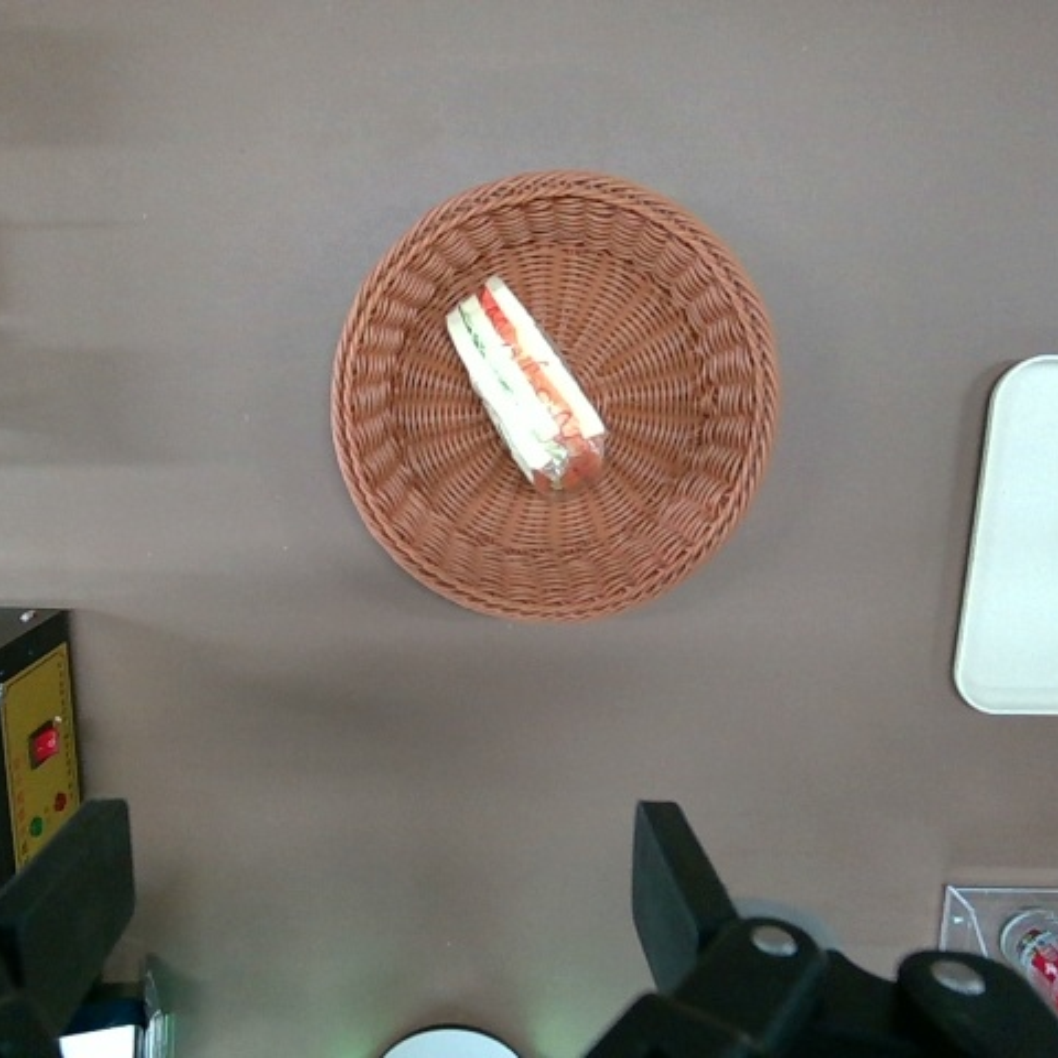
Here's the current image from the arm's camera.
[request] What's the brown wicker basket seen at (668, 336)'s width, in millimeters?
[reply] 289
